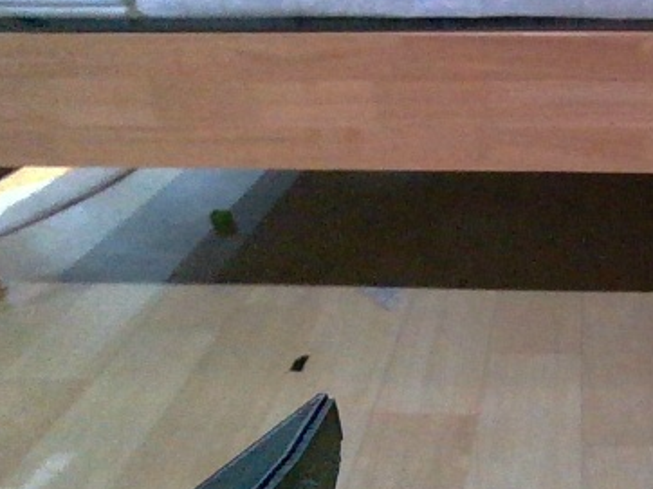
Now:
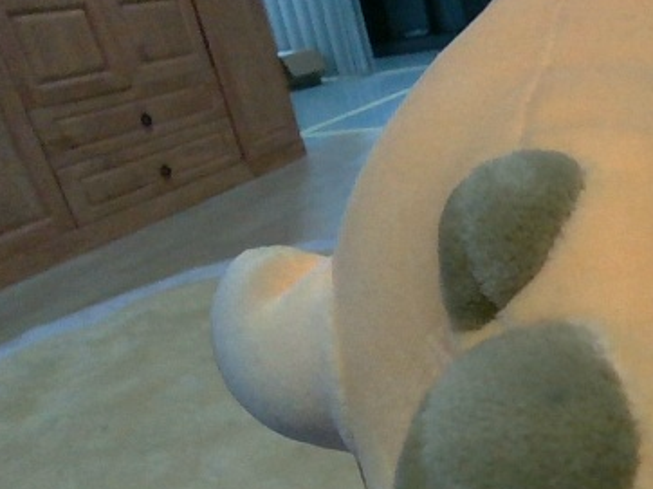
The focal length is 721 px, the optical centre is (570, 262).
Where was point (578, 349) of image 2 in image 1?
out of view
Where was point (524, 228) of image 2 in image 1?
out of view
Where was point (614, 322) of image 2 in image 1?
out of view
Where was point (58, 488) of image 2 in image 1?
out of view
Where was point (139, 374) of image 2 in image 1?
out of view
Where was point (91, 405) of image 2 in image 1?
out of view
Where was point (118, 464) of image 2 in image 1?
out of view
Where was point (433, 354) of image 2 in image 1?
out of view
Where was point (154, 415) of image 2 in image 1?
out of view
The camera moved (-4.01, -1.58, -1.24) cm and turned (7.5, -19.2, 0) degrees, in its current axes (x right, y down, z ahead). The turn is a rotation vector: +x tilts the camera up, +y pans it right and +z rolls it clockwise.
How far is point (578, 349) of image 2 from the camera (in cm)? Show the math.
In image 1: out of view, so can't triangulate
Estimated depth ≈ 6.4 cm
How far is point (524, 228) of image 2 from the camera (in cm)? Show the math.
In image 1: out of view, so can't triangulate
Estimated depth ≈ 6.9 cm
